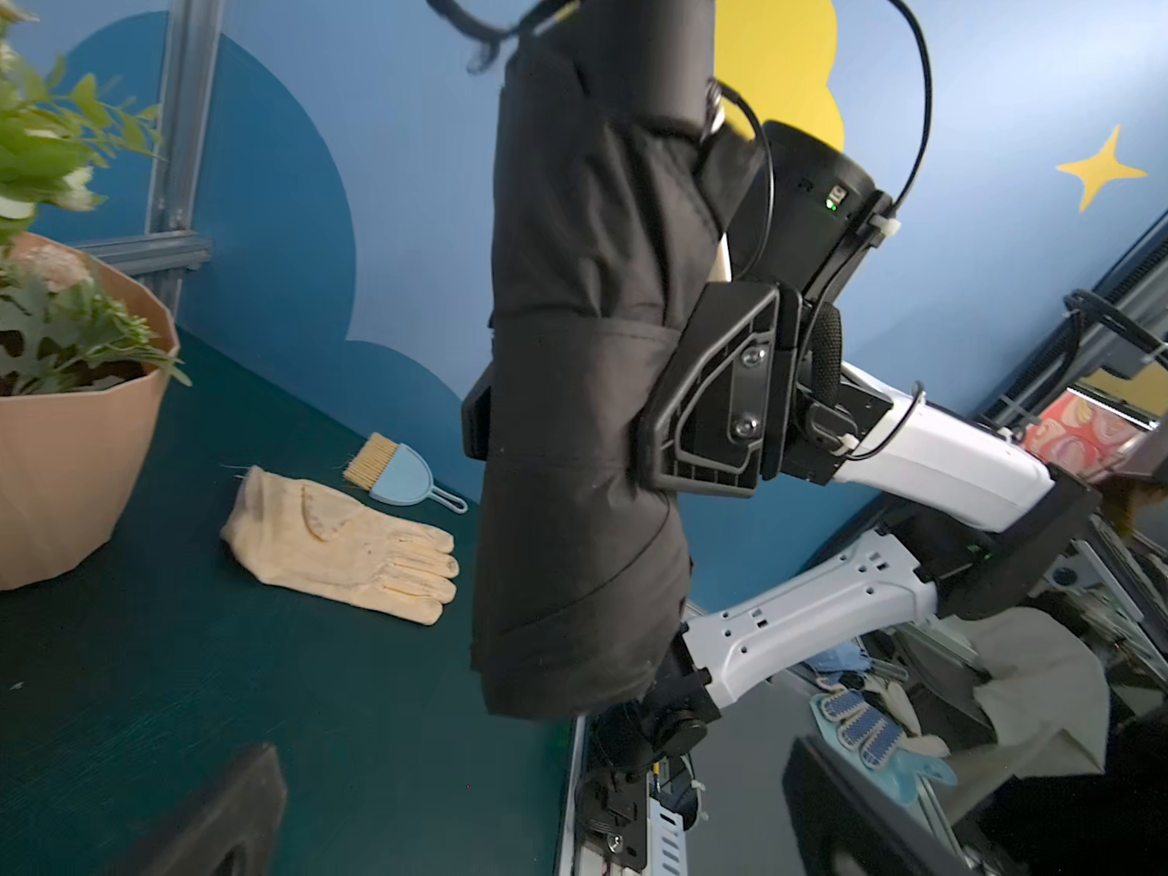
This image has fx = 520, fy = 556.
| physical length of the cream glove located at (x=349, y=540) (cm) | 22.8 |
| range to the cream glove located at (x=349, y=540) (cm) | 53.6 |
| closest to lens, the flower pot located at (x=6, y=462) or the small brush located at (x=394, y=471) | flower pot |
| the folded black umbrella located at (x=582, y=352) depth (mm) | 119 |
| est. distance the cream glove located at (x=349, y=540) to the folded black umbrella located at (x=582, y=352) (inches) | 18.8 |
